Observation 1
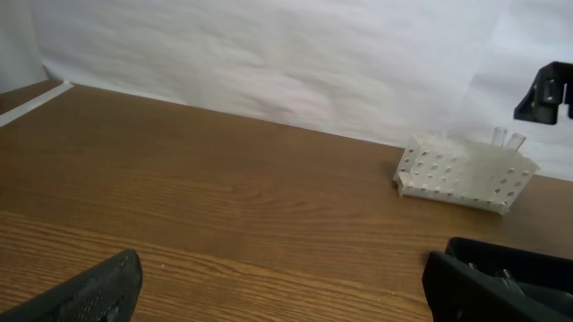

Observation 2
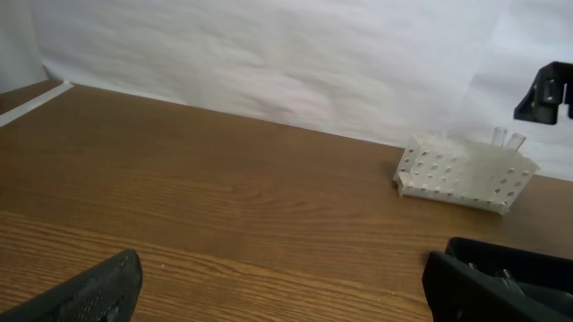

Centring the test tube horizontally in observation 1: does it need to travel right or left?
Left.

